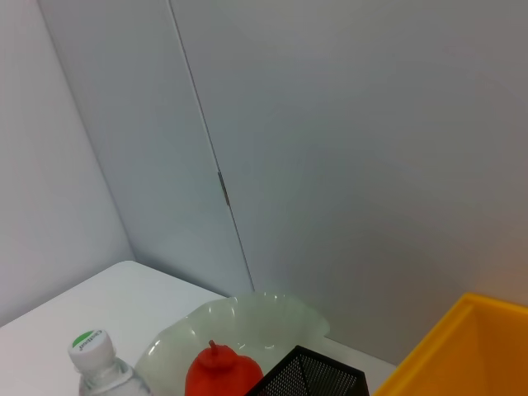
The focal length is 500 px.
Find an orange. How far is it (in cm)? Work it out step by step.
Position in the image: (217, 374)
Endpoints: (189, 367), (261, 367)
Size in pixels = 261 − 189 = 72 px
Actual size ≈ 7.7 cm
Distance = focal length × actual size / size in pixels = 500 × 7.7 / 72 = 53.5 cm
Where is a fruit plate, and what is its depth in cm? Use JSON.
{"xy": [280, 311], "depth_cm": 61.0}
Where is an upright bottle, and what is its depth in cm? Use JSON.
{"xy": [92, 351], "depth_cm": 39.0}
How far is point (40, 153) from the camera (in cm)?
87.4
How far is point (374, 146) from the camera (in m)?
0.439
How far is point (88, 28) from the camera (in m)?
0.736
